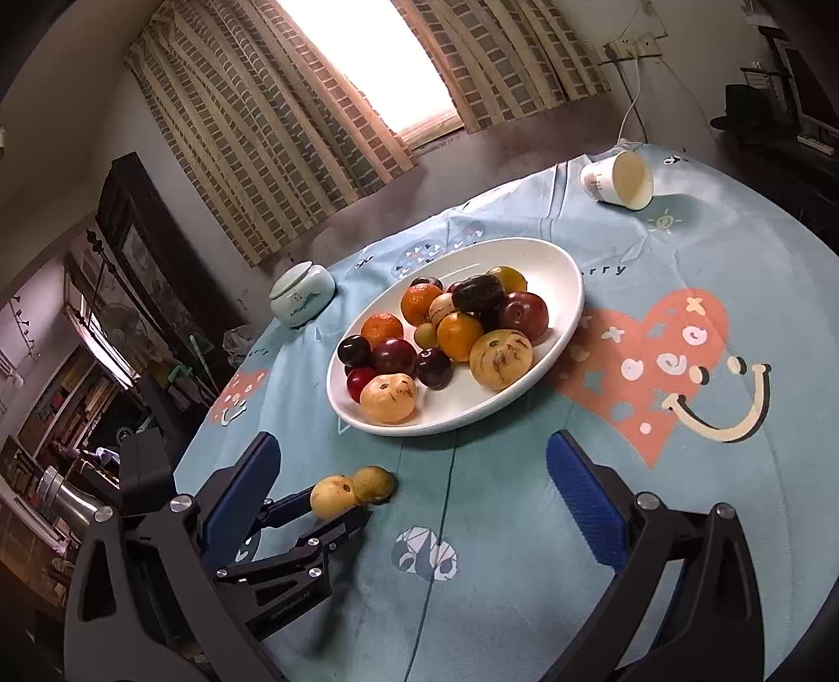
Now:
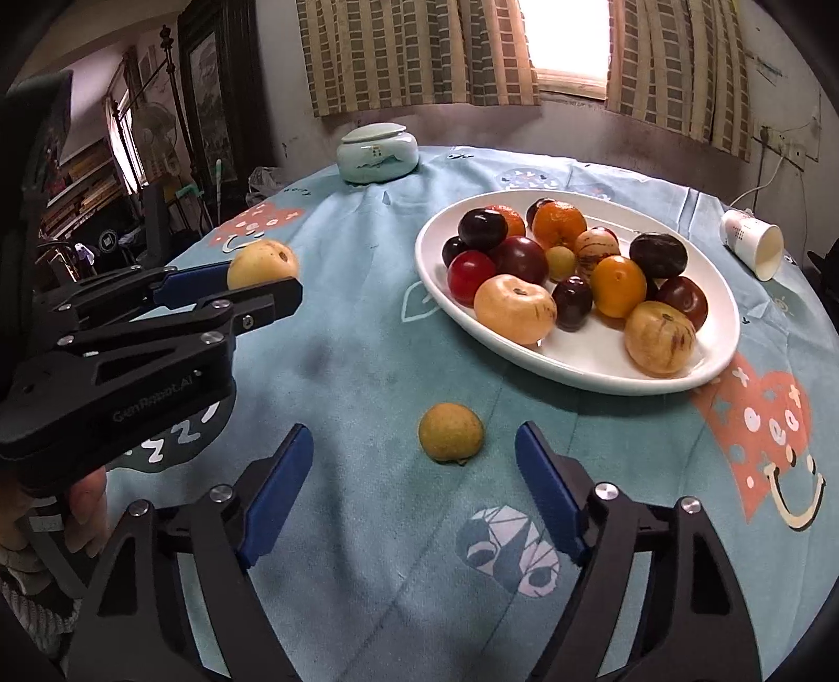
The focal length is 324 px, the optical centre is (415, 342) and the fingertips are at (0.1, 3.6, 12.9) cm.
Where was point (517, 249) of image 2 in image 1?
[383, 352]
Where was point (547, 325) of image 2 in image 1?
[408, 399]
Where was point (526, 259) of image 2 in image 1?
[390, 356]
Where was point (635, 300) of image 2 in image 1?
[473, 341]
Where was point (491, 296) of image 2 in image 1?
[365, 399]
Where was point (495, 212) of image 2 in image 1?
[358, 335]
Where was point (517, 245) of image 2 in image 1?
[383, 348]
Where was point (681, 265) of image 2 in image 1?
[495, 293]
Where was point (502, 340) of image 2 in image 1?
[379, 428]
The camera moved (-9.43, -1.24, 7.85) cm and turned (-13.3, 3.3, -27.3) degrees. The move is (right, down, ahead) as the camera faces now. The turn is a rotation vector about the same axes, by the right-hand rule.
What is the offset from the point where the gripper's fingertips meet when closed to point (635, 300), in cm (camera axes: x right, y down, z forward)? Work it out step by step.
Match in image 1: (473, 341)
Lens distortion: too large to triangulate
Estimated depth ≈ 16.0 cm
Right of the camera ≈ 13.3 cm
Down from the camera ≈ -2.5 cm
Offset = (right, down, depth) - fingertips = (13.3, -2.5, 16.0) - (0.1, 3.6, 12.9) = (13.2, -6.1, 3.1) cm
Between the fingers? no
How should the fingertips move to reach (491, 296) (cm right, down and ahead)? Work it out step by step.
Match in image 1: (365, 399)
Lens distortion: small
Without the rotation = (365, 399) rotated by (13.3, -3.3, 27.3) degrees = (343, 292)
Disparity in x = 343 - 491 = -148 px
Pixels from centre = 343 - 415 = -72 px
Depth = (focal length · move right - pixels from centre · move ahead) / disparity = (324 · (-9.43) - (-72) · 7.85) / (-148) = (-3055.32 - (-565.2)) / (-148) = -2490.12 / (-148) = 16.8 cm
Right of the camera ≈ 4.1 cm
Down from the camera ≈ -2.5 cm
Offset = (right, down, depth) - fingertips = (4.1, -2.5, 16.8) - (0.1, 3.6, 12.9) = (4.0, -6.1, 3.9) cm
Between the fingers? no
